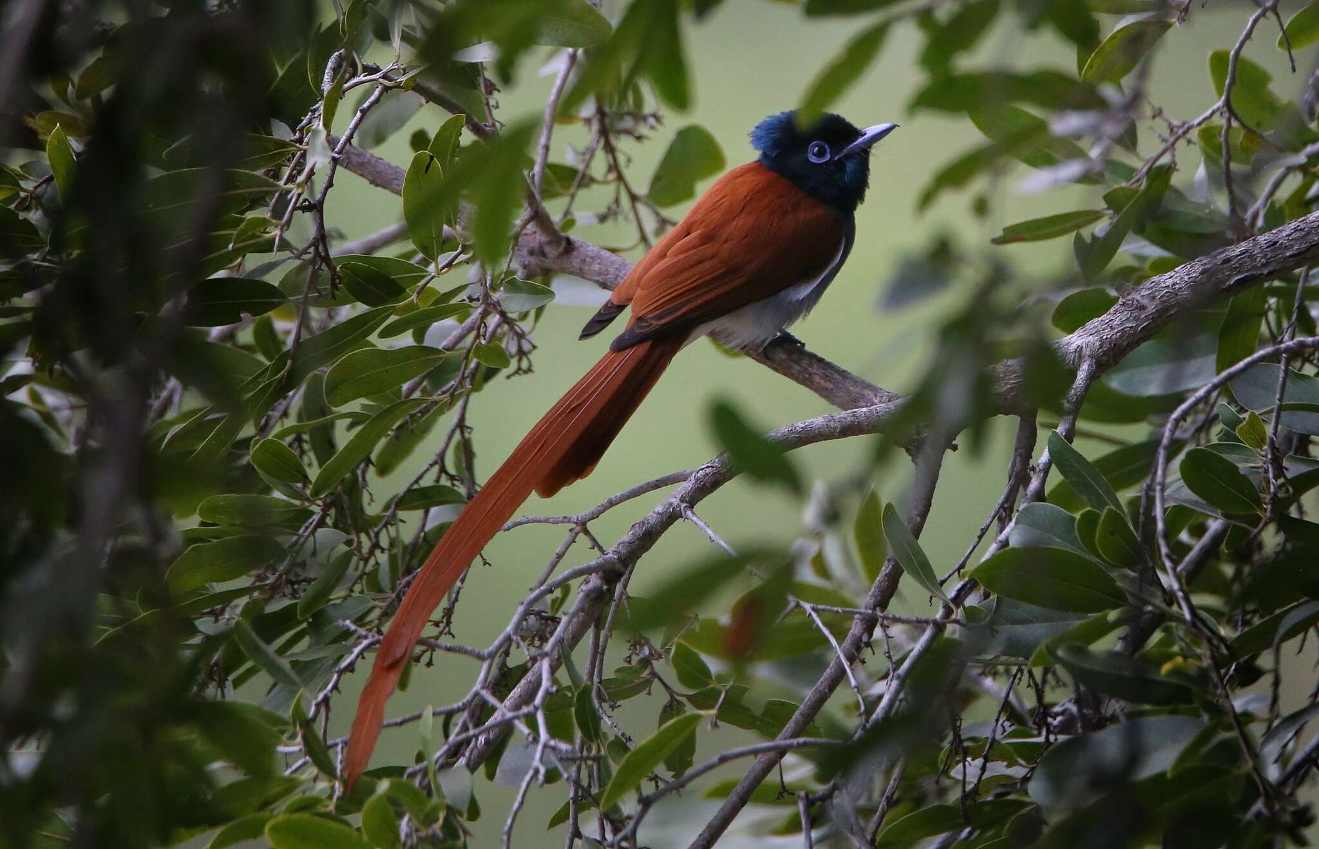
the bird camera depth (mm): 439
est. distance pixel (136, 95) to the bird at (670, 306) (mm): 269
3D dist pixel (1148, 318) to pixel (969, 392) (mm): 164
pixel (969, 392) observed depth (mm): 182
